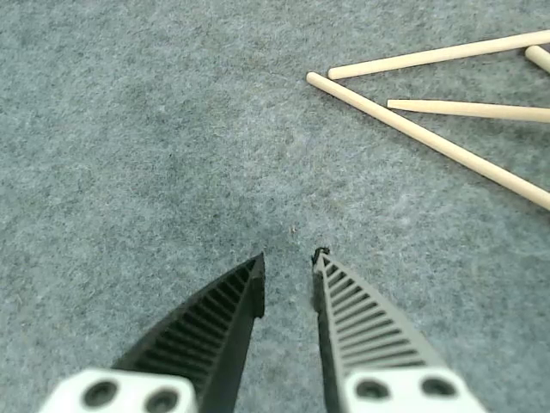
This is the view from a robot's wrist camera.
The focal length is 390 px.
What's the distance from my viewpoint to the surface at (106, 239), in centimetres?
19.1 cm
